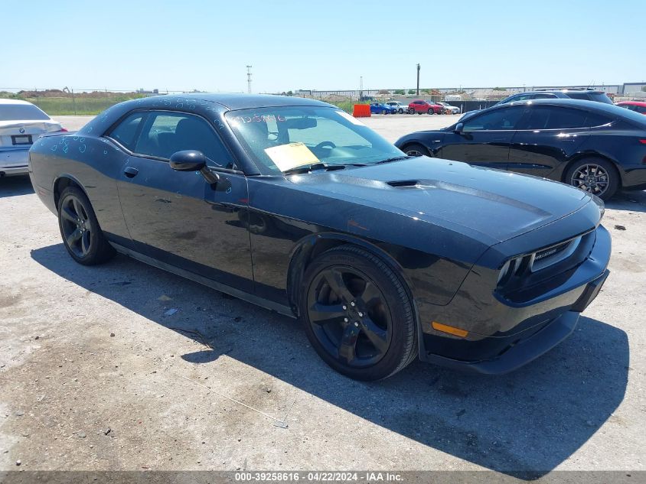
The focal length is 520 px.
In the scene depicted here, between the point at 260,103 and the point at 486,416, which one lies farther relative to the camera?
the point at 260,103

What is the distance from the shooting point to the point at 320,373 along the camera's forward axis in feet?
10.2

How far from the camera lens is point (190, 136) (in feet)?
12.3

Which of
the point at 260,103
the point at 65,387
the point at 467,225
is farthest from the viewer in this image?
the point at 260,103

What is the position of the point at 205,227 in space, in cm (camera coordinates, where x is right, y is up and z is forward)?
(-80, 10, 352)

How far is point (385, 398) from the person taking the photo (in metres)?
2.85

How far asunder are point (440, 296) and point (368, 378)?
28.4 inches

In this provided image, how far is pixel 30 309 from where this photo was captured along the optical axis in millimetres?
4022

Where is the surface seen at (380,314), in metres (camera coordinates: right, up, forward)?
(0.31, -0.40, 2.84)

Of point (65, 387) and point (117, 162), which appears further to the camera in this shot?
point (117, 162)

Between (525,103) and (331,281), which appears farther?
(525,103)

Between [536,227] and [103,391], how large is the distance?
2.52 m

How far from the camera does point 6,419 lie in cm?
270

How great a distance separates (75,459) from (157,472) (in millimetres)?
422

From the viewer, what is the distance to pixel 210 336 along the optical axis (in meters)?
3.54

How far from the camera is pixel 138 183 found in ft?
13.0

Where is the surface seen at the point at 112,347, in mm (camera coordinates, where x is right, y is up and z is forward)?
(-1392, -699, 3427)

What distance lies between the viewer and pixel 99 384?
3003 millimetres

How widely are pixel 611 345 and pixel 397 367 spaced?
1609 millimetres

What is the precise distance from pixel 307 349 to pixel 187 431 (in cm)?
101

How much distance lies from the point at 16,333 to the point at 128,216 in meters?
1.16

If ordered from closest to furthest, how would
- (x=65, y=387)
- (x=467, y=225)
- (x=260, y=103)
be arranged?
(x=467, y=225) → (x=65, y=387) → (x=260, y=103)

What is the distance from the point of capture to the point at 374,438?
2.53 metres
